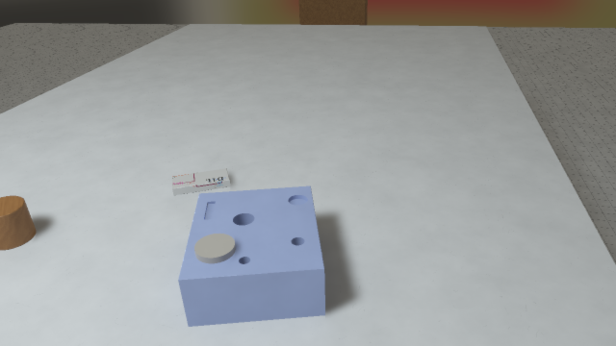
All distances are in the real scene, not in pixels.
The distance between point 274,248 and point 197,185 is 10.8 inches.
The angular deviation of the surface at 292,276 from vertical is 1°.
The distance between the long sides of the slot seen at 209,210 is 0.4 inches.
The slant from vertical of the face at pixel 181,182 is 89°.
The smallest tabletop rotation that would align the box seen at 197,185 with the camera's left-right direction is 15°.
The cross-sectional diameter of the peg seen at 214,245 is 1.7 inches.
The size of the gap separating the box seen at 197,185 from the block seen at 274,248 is 4.6 inches.
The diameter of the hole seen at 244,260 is 0.5 inches.
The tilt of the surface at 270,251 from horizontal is 0°.
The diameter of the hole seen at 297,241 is 0.6 inches.
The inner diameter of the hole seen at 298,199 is 1.0 inches.
